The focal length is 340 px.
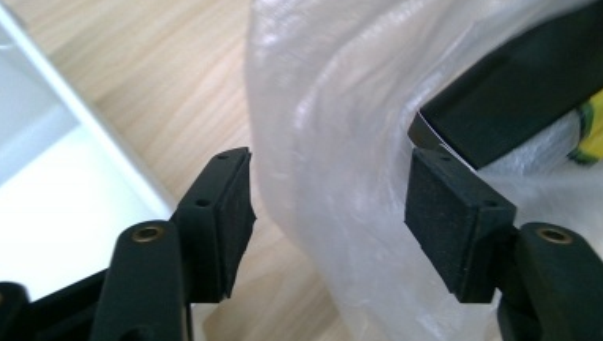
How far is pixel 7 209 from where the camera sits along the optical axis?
20.9 cm

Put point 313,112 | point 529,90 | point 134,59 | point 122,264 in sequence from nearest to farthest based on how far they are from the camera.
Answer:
point 122,264 < point 529,90 < point 313,112 < point 134,59

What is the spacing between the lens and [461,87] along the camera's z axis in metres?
0.152

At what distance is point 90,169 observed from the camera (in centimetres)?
21.2

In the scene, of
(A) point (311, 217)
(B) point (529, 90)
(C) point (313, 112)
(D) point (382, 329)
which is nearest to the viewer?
(B) point (529, 90)

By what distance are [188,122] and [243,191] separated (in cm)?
13.6

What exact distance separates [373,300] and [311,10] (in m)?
0.189

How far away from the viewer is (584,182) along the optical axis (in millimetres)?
178

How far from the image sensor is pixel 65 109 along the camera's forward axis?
0.748 ft

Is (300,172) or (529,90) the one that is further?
(300,172)

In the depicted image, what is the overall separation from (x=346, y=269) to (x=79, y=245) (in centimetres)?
15.2

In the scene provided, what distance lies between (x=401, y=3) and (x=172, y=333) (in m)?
0.241

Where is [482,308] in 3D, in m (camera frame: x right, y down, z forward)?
(0.088, 0.068, 0.164)

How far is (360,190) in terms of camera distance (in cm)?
18.9

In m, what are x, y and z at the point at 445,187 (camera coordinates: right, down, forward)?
(0.036, 0.004, 0.085)

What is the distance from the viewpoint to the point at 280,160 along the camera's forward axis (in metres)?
0.201

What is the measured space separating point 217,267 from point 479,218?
0.059 meters

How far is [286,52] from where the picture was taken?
0.743ft

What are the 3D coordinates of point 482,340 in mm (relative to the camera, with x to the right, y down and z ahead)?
(86, 81, 159)

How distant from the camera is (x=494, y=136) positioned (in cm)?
14.3

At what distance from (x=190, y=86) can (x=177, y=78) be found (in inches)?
0.46

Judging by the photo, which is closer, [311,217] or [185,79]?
[311,217]

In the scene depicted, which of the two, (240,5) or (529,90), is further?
(240,5)
